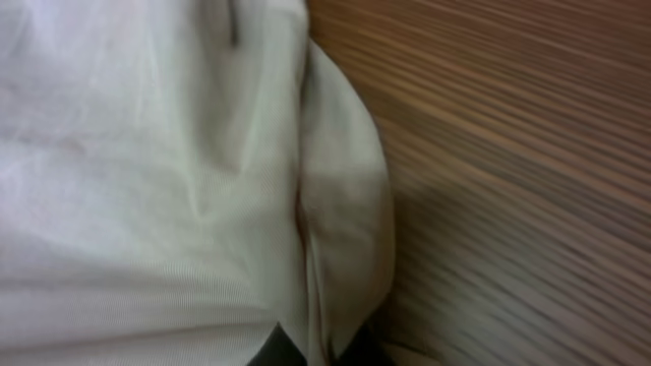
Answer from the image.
range to the spot at pixel 320,262 (millimetres): 101
nearer of the spot at pixel 481,329 and the spot at pixel 293,150: spot at pixel 481,329
the spot at pixel 329,137 camera range (millimetres): 117
3D distance between the spot at pixel 329,137 and the spot at pixel 320,262 (millimetres): 43
the spot at pixel 597,65 distance from lens (millimetres): 112
the spot at pixel 455,117 z distance from camera (millimetres): 116
